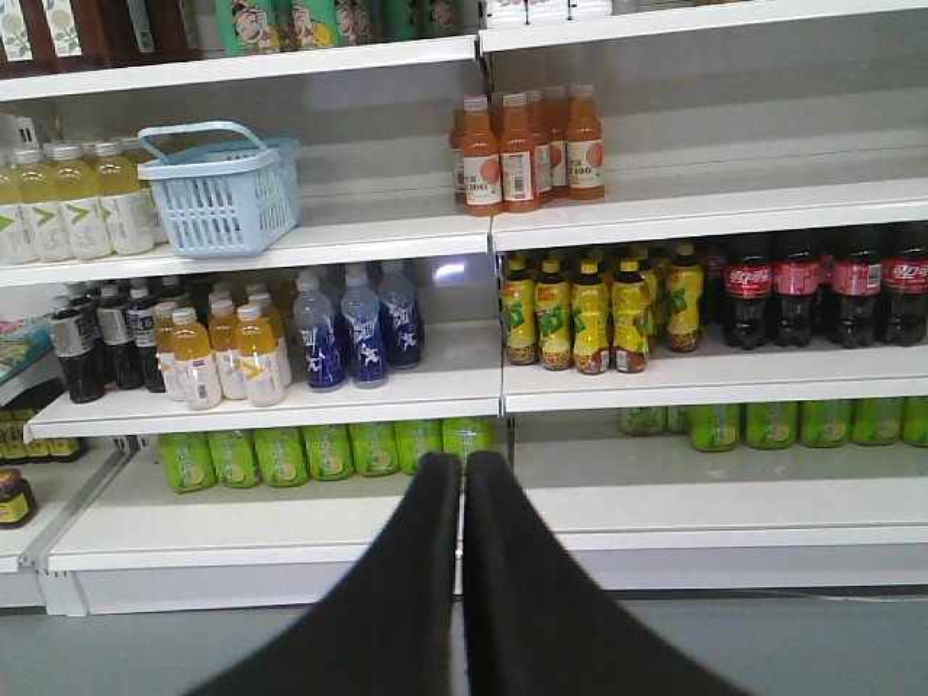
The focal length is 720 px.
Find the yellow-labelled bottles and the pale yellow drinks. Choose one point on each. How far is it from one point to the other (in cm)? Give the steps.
Yellow-labelled bottles: at (592, 312), depth ~ 126.2 cm
Pale yellow drinks: at (73, 210), depth ~ 118.8 cm
Difference across the image ~ 88.5 cm
Depth difference = 126.2 - 118.8 = 7.4 cm
Total distance = sqrt(difference across the image**2 + depth difference**2) = sqrt(88.5**2 + 7.4**2) = 88.8 cm
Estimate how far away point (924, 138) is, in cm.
137.8
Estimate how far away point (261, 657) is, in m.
0.062
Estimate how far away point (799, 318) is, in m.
1.307
